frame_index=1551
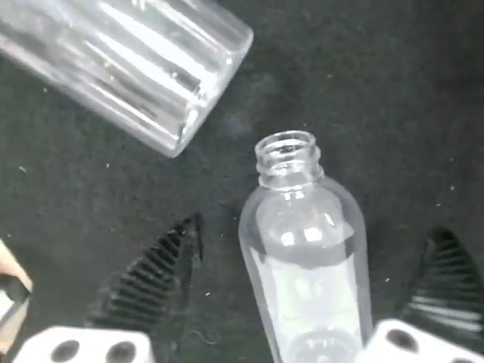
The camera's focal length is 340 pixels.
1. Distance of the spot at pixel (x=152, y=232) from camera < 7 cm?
No
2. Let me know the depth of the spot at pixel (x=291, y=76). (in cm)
11.4
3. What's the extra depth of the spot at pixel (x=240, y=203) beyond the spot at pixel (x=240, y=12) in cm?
3.2
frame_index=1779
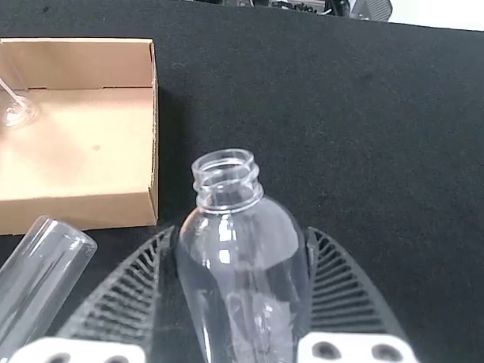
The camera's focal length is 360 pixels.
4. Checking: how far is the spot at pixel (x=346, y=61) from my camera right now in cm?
35.1
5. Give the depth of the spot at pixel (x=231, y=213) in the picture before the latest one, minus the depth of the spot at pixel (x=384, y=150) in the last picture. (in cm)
-16.0
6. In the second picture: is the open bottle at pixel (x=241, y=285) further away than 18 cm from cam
No
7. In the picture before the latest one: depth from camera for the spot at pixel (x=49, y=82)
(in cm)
11.9
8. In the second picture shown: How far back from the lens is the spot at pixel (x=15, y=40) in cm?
27.6
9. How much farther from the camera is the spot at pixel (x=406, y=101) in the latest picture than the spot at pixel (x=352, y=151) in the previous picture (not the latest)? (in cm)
20.3
